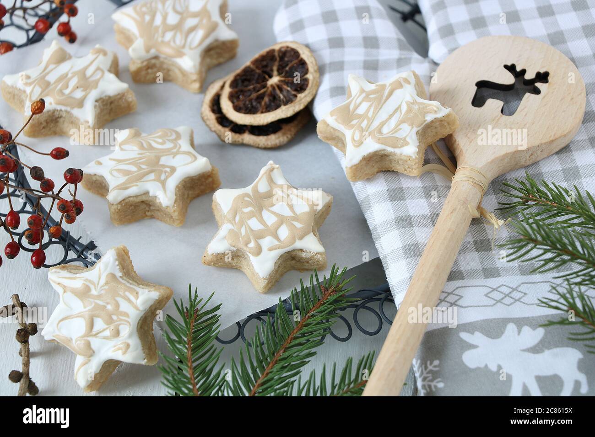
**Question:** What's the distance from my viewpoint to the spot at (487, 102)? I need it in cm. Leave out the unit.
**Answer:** 38.6

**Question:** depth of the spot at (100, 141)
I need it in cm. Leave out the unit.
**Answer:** 42.1

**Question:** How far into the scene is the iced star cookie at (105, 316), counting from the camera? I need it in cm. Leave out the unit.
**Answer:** 35.9

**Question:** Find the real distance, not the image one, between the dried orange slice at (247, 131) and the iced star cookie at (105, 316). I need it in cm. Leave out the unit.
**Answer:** 12.6

